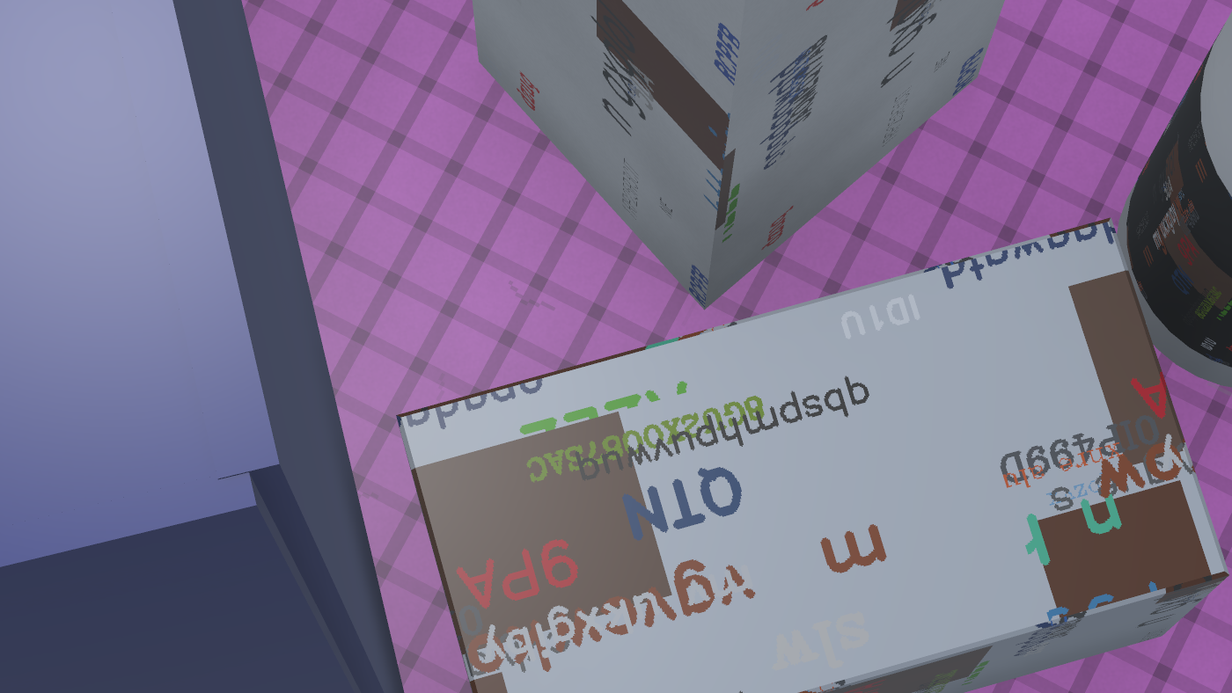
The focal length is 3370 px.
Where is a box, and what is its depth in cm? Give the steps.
Position in the image: (830, 492)
Edges: (452, 616), (1176, 416)
Size in the image = sqrt((1176 - 452)^2 + (616 - 416)^2) = 751 px
Real size: about 13.0 cm
Distance = focal length * real size / size in the image = 3370 * 13.0 / 751 = 58.3 cm
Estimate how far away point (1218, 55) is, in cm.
55.9
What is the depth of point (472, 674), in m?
0.57
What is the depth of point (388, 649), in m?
0.60
